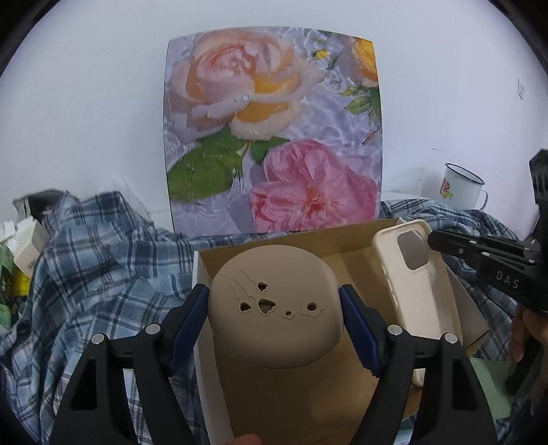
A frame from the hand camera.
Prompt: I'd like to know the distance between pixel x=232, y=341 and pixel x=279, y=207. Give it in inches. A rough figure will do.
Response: 8

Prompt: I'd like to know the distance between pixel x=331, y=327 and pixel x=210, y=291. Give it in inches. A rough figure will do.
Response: 3

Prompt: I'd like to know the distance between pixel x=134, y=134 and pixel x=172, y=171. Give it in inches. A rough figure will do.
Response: 5

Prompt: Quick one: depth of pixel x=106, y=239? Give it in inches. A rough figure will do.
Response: 8

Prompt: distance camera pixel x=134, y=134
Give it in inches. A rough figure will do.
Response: 10

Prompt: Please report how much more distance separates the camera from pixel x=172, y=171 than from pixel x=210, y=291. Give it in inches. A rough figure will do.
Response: 5

